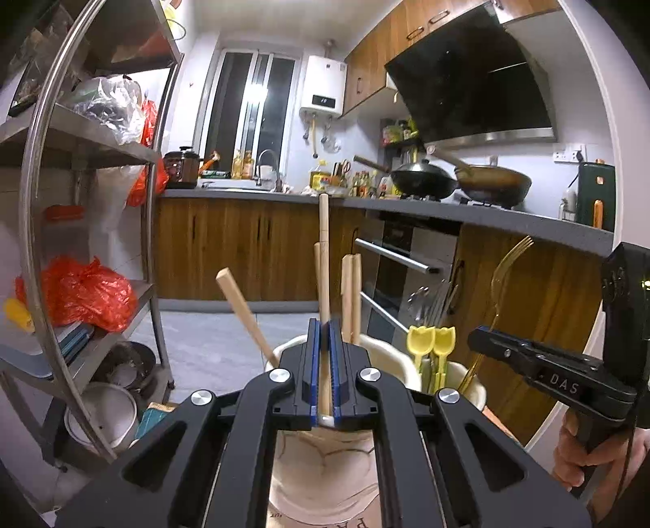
> What depth would a depth sensor at the camera report for the cream ceramic holder at pixel 390,353? Answer in cm.
The depth is 14.6 cm.
> Tell me the distance from the viewpoint to the spot at pixel 297,286. Answer in cm.
The spot at pixel 297,286 sits about 163.2 cm away.
> which of the oven at pixel 401,259 and the spot at pixel 193,308 does the camera see from farther away
I think the spot at pixel 193,308.
> From this vantage point, how far off is the grey counter at pixel 488,215? Answer in cm.
46.1 cm from the camera.
> Judging from the image, how far is the oven at pixel 401,259 from the grey counter at pixel 488,215? Answer in cm.
Estimated: 33.4 cm.
> Figure out whether the spot at pixel 478,220 or the spot at pixel 238,154 is nearer the camera.
The spot at pixel 478,220, by the look of it.
> I'd like the distance from the camera to the spot at pixel 210,71. Answer in cm.
Its depth is about 146.3 cm.
> How far away does the spot at pixel 248,164 sit from the point where this was shot? Answer in cm.
Roughly 187.7 cm from the viewpoint.
